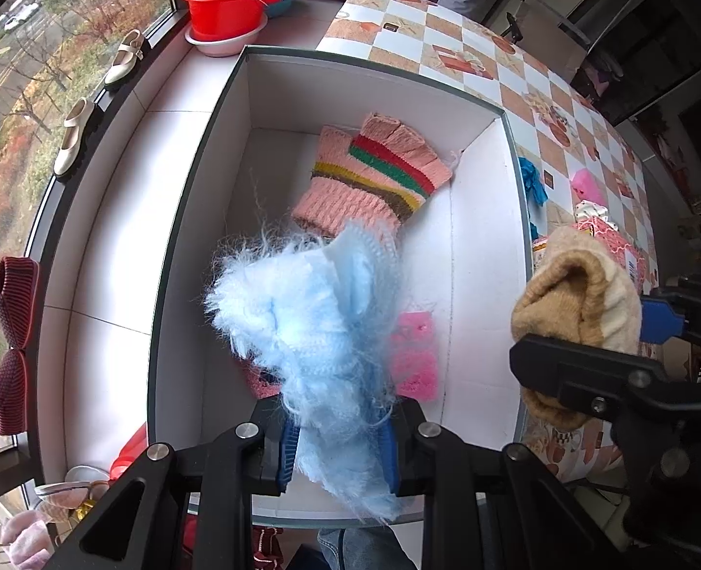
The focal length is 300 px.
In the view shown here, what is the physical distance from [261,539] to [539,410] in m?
0.558

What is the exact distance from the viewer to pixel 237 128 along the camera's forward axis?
191 mm

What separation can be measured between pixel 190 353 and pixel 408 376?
0.151 m

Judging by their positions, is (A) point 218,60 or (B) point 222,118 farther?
(A) point 218,60

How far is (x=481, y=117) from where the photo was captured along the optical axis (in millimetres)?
200

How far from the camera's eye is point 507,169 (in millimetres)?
188

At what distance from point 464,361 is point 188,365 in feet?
0.657

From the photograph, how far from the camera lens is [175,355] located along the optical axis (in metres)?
0.135

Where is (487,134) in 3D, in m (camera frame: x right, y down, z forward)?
(0.117, -0.128, 0.211)

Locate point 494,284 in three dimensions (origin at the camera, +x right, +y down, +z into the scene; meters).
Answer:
(0.104, -0.001, 0.197)

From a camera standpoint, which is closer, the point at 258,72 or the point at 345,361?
the point at 345,361

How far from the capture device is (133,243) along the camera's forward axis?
0.690m

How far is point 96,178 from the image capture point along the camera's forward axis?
2.035 feet

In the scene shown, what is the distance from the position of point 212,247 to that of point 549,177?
41.3 cm

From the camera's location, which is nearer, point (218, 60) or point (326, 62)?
point (326, 62)

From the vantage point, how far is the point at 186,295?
148mm

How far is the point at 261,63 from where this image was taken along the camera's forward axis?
0.163m

